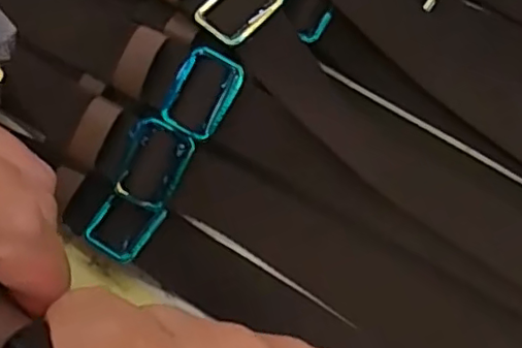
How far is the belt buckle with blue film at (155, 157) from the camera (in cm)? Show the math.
Endpoints: (168, 126), (131, 202)
Actual size ≈ 4.4 cm
Size in pixels = √((168 − 131)² + (202 − 126)²) = 85 px
Focal length ≈ 640 px
Depth = focal length × actual size ÷ size in pixels = 640 × 4.4 ÷ 85 = 33.1 cm
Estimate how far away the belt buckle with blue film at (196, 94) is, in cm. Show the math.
Endpoints: (224, 54), (179, 131)
Actual size ≈ 4.5 cm
Size in pixels = √((224 − 179)² + (131 − 54)²) = 89 px
Depth = focal length × actual size ÷ size in pixels = 640 × 4.5 ÷ 89 = 32.4 cm
